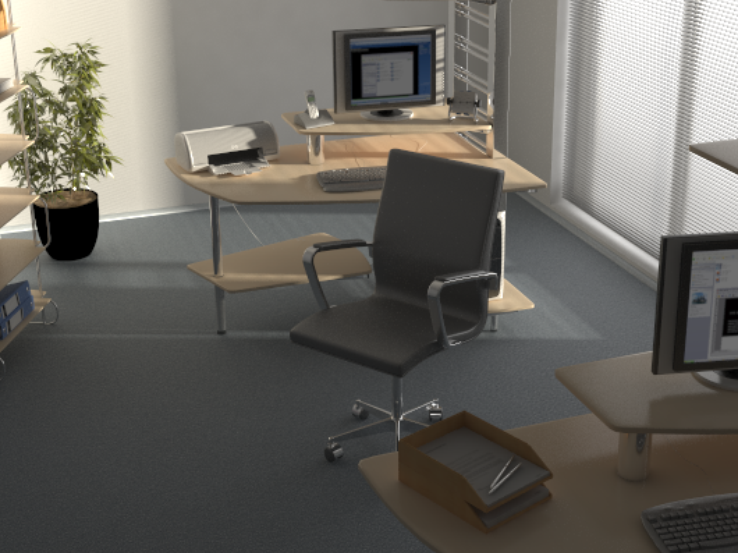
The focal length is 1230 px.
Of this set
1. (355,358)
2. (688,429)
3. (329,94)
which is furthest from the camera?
(329,94)

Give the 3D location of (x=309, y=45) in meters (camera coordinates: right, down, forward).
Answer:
(-0.34, -1.33, 7.05)

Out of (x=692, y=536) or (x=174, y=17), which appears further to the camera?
(x=174, y=17)

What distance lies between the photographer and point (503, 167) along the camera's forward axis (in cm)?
544

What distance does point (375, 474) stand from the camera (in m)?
3.13

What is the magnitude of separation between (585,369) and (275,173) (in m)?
2.44

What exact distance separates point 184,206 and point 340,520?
10.8 feet

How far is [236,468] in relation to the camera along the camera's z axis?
4559 mm

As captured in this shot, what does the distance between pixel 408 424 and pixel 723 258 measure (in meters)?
1.84

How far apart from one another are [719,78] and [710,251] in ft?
8.47

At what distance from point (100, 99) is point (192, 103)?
20.0 inches

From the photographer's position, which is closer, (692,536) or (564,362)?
(692,536)

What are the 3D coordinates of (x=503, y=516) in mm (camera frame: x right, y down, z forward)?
(315, 558, 2909)

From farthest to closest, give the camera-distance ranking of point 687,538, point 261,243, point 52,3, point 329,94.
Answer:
point 329,94
point 52,3
point 261,243
point 687,538

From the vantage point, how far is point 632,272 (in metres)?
6.17

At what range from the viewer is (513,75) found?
7.24 metres

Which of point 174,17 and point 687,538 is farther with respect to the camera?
point 174,17

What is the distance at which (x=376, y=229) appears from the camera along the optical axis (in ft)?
15.3

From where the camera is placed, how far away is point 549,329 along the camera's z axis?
5607 millimetres

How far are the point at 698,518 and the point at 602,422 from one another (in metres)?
0.52

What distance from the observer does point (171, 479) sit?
4.50 m

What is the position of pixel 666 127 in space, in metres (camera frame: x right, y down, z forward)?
(1.42, -0.71, 5.83)

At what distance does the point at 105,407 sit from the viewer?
500 cm
